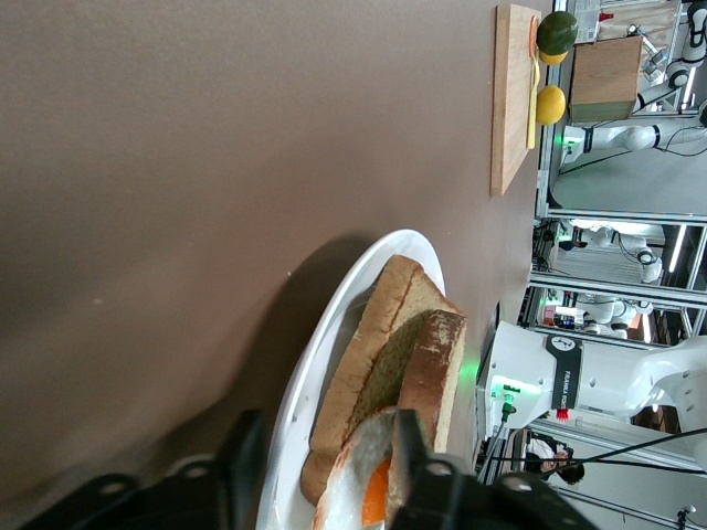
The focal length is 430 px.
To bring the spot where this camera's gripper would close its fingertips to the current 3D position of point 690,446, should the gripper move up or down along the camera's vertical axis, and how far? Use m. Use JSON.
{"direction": "down", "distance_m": 0.181}

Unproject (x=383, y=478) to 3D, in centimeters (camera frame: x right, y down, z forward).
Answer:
(1.4, 10.7, 21.8)

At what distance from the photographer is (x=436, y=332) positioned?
208mm

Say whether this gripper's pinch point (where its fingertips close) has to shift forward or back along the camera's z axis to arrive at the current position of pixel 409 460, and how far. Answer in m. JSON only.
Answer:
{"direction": "back", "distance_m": 0.040}

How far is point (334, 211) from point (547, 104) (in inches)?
32.37

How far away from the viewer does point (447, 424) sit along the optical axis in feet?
0.773

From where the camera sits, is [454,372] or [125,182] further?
[454,372]

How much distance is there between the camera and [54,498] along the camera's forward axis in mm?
109

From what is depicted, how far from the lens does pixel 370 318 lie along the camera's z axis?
21.6 cm

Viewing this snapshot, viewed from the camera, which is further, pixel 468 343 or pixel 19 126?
pixel 468 343

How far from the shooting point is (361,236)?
0.824 feet

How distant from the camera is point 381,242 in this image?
0.200 metres

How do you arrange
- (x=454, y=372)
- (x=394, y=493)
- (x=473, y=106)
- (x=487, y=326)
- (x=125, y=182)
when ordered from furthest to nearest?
(x=487, y=326)
(x=473, y=106)
(x=454, y=372)
(x=394, y=493)
(x=125, y=182)

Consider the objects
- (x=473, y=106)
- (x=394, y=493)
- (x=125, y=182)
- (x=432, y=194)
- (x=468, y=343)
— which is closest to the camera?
(x=125, y=182)

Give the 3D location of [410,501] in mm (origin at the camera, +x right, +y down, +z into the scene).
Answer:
(12, 52, 95)

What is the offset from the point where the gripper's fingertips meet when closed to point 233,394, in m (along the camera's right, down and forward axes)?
(-0.038, -0.014, 0.002)

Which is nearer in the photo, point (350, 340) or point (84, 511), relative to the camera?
point (84, 511)

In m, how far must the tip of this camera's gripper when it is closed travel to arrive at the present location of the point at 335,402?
0.045

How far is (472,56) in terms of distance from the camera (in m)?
0.433

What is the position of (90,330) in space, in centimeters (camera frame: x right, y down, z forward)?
(-7.1, 1.6, 11.2)

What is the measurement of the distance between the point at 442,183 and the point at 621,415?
0.534 meters

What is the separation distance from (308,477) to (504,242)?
667mm

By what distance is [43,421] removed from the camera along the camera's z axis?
0.104m

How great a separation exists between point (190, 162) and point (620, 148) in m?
2.606

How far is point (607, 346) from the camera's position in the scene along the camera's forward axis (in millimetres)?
696

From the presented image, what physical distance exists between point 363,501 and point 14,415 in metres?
0.166
